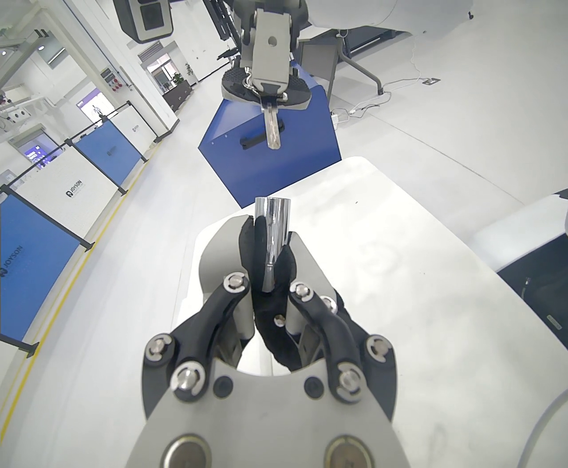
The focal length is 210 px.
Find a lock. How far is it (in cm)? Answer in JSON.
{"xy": [271, 221], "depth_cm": 11.0}
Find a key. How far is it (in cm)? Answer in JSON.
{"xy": [271, 130], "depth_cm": 13.8}
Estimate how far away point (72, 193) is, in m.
2.95
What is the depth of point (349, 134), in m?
1.92
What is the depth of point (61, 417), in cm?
124.1
